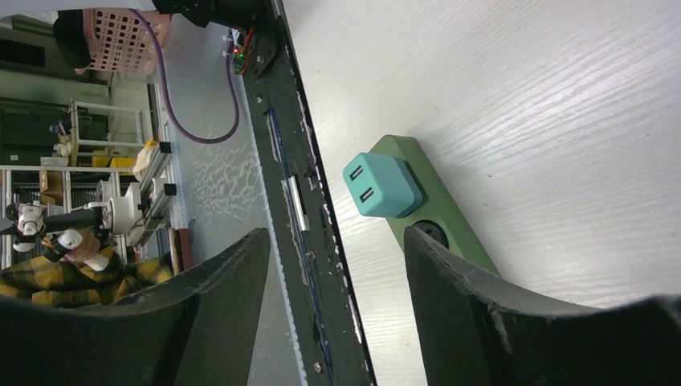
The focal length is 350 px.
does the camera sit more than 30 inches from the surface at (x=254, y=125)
no
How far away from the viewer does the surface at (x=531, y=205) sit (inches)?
9 inches
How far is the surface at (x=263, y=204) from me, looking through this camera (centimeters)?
49 centimeters
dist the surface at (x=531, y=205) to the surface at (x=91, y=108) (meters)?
5.34 meters
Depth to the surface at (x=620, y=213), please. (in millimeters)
189 millimeters
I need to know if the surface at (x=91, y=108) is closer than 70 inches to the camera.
no
